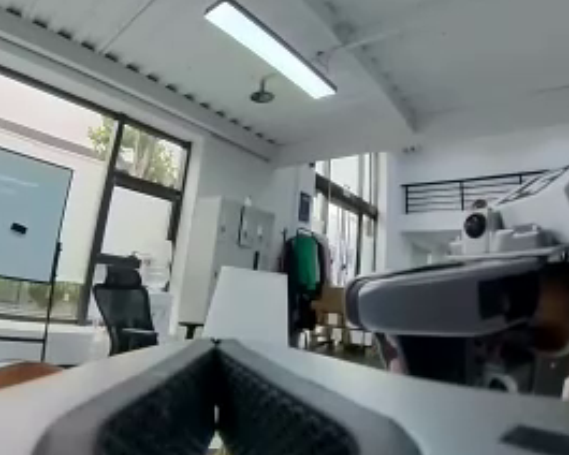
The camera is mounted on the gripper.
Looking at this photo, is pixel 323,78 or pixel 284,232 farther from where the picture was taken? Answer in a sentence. Pixel 284,232 is further away.
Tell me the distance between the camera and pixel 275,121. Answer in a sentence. The camera is 394 cm from pixel 275,121.
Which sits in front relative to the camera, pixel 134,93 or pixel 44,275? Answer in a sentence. Pixel 44,275 is closer.
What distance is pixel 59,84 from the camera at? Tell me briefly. Somewhere near 244 cm.
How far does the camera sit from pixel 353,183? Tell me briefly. Somewhere near 677 cm.
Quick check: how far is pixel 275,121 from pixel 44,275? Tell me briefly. Roughly 311 cm.
